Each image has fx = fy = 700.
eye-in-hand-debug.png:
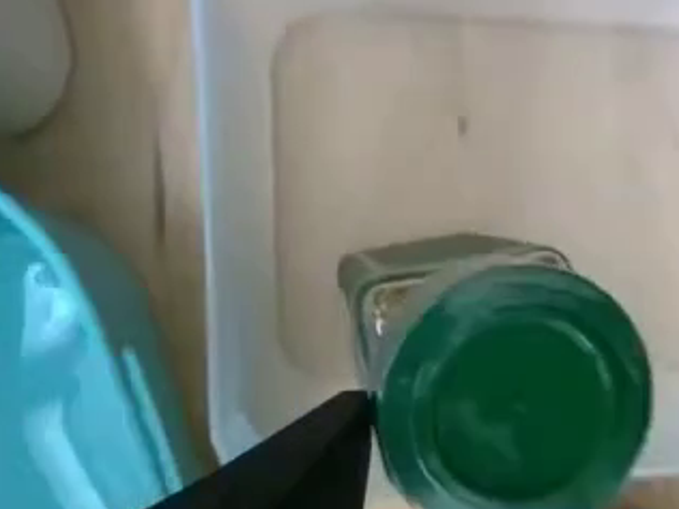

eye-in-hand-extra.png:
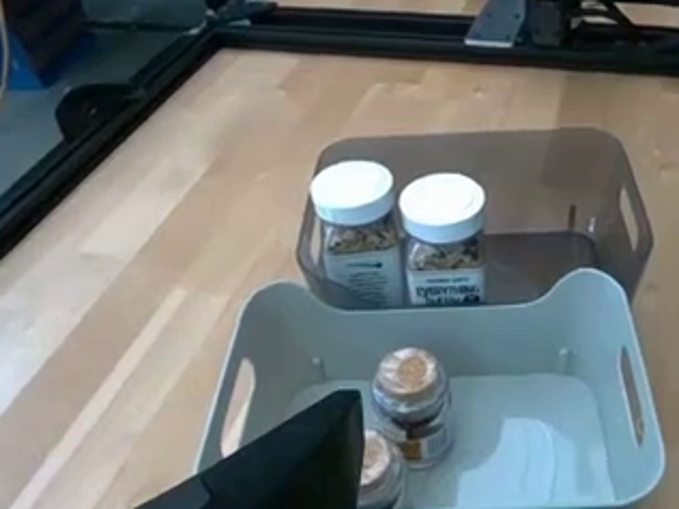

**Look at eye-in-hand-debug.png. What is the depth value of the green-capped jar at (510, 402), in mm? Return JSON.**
{"result_mm": 101}

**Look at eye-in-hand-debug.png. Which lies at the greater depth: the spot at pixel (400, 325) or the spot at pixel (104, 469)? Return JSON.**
{"result": "spot at pixel (104, 469)"}

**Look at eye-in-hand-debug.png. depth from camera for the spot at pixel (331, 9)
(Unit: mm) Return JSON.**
{"result_mm": 203}

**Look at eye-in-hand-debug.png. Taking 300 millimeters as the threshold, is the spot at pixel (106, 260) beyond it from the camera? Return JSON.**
{"result": false}

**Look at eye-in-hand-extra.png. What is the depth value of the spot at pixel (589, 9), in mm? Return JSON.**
{"result_mm": 698}

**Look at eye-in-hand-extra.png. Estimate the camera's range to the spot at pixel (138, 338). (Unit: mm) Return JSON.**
{"result_mm": 484}

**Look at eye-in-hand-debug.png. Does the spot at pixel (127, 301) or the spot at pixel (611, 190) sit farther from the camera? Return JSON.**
{"result": "spot at pixel (611, 190)"}

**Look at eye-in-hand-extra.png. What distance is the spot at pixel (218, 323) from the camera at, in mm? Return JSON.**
{"result_mm": 484}

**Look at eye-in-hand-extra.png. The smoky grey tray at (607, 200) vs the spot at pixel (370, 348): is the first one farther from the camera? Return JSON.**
{"result": true}

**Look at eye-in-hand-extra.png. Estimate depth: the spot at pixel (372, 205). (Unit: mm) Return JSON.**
{"result_mm": 373}

